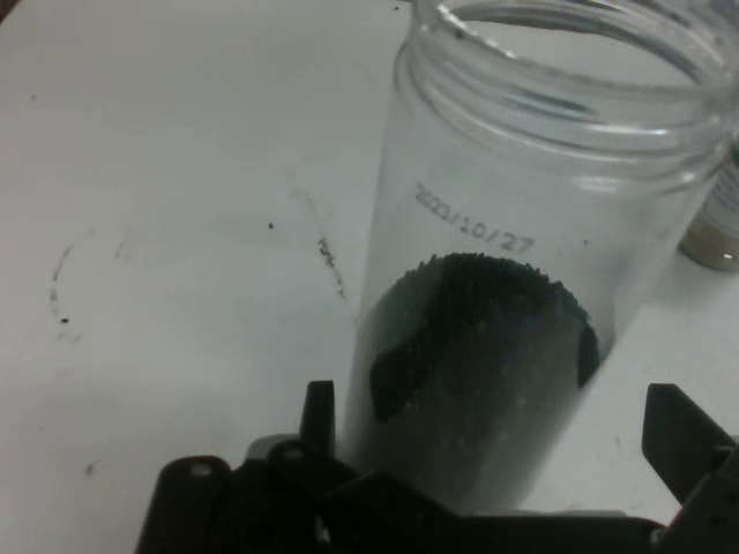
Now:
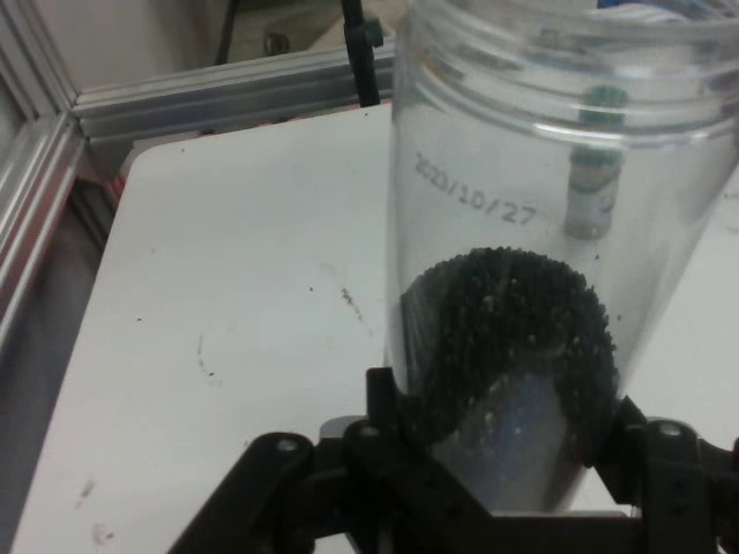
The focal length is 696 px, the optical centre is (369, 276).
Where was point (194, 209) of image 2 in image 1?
[115, 59]
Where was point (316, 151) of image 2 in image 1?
[317, 35]
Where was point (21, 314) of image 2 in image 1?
out of view
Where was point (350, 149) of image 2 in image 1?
[366, 46]
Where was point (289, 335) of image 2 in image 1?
[218, 288]
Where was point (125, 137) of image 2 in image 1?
out of view
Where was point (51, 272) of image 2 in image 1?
out of view
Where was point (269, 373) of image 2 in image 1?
[169, 344]
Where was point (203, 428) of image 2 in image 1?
[23, 416]
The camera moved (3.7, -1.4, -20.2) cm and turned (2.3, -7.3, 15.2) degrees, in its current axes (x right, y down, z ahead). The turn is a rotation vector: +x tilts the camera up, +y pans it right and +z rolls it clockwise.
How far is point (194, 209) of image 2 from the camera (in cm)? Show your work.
Same point in image 1: (115, 59)
Lens distortion: small
With the camera's turn undone = (115, 59) rotated by (-2.3, 7.3, -15.2) degrees = (171, 156)
Shift in y = 156 − 209 = -53 px
Pixels from centre = 156 − 276 = -120 px
Depth = (focal length × move down − pixels from centre × move ahead) ÷ shift = (696 × (-1.4) − (-120) × (-20.2)) ÷ (-53) = (-974.4 − 2424) ÷ (-53) = -3398.4 ÷ (-53) = 64.1 cm
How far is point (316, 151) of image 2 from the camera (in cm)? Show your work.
Same point in image 1: (317, 35)
Lens distortion: small
With the camera's turn undone = (317, 35) rotated by (-2.3, 7.3, -15.2) degrees = (348, 77)
Shift in y = 77 − 151 = -74 px
Pixels from centre = 77 − 276 = -199 px
Depth = (focal length × move down − pixels from centre × move ahead) ÷ shift = (696 × (-1.4) − (-199) × (-20.2)) ÷ (-74) = (-974.4 − 4019.8) ÷ (-74) = -4994.2 ÷ (-74) = 67.5 cm
